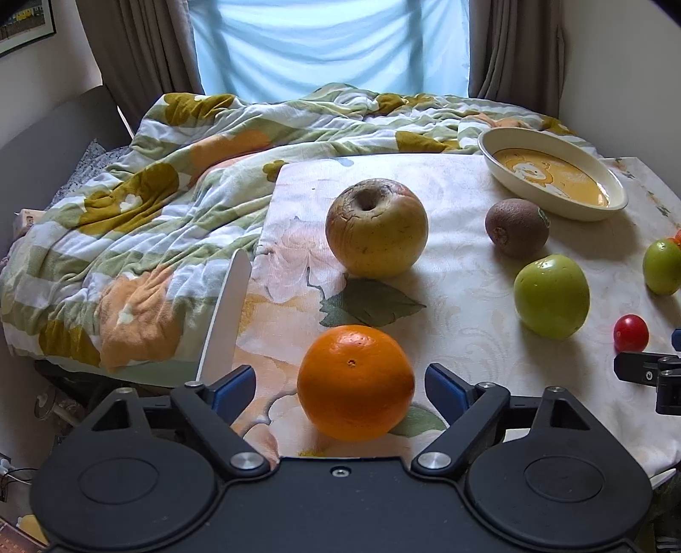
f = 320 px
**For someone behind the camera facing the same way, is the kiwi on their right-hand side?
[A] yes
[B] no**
A

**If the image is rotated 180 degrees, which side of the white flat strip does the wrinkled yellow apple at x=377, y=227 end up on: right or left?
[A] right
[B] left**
B

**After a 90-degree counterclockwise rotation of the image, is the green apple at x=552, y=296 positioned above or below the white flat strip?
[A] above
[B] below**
A

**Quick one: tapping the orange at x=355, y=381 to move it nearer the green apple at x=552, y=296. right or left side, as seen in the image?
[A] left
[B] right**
A

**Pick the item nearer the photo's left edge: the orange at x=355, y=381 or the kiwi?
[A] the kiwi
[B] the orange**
B

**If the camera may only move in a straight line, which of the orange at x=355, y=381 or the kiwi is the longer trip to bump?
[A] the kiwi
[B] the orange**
A

